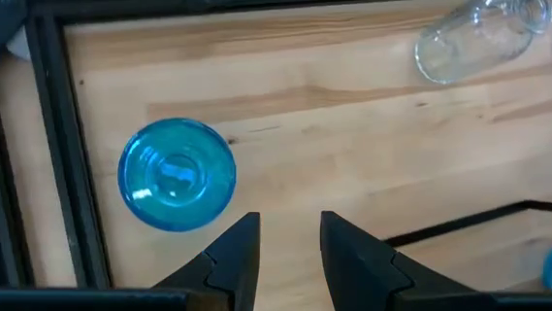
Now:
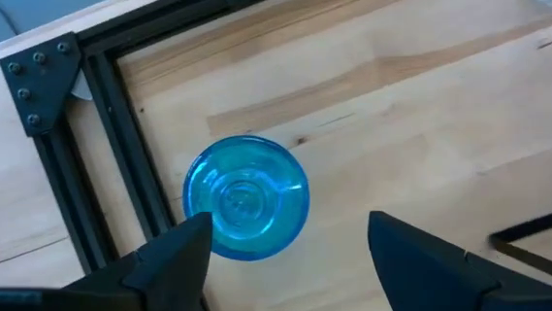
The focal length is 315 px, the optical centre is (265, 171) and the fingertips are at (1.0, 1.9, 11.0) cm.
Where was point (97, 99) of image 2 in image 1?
[35, 60]
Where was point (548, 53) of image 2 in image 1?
[422, 112]
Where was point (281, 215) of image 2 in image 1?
[209, 194]
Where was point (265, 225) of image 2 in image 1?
[192, 199]
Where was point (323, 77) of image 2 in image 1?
[260, 90]
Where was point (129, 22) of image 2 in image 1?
out of view
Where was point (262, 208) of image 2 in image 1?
[194, 184]
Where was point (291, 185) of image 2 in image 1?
[222, 172]
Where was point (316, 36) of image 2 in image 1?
[260, 55]
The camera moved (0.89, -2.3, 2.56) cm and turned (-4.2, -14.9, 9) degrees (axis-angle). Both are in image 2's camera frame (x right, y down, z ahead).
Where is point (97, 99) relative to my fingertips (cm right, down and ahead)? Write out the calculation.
In image 1: (35, 60)
Lens distortion: small
Corrected for the turn = (35, 60) rotated by (4.2, 14.9, -9) degrees = (125, 79)
Disparity in x = 125 - 97 = 28 px
Pixels from centre = 125 - 265 = -140 px
Depth = (focal length * move right - pixels from centre * move ahead) / disparity = (315 * 0.89 - (-140) * 2.56) / 28 = (280.35 - (-358.4)) / 28 = 638.75 / 28 = 22.8 cm
Right of the camera ~ -12.3 cm
Down from the camera ~ -5.3 cm
Offset = (right, down, depth) - fingertips = (-12.3, -5.3, 22.8) - (1.0, 1.9, 11.0) = (-13.3, -7.2, 11.8) cm
Between the fingers? no
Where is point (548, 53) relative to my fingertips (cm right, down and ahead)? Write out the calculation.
In image 1: (422, 112)
Lens distortion: small
Corrected for the turn = (422, 112) rotated by (4.2, 14.9, -9) degrees = (531, 37)
Disparity in x = 531 - 548 = -17 px
Pixels from centre = 531 - 265 = 266 px
Depth = (focal length * move right - pixels from centre * move ahead) / disparity = (315 * 0.89 - 266 * 2.56) / (-17) = (280.35 - 680.96) / (-17) = -400.61 / (-17) = 23.6 cm
Right of the camera ~ 21.4 cm
Down from the camera ~ -8.9 cm
Offset = (right, down, depth) - fingertips = (21.4, -8.9, 23.6) - (1.0, 1.9, 11.0) = (20.4, -10.8, 12.6) cm
Between the fingers? no
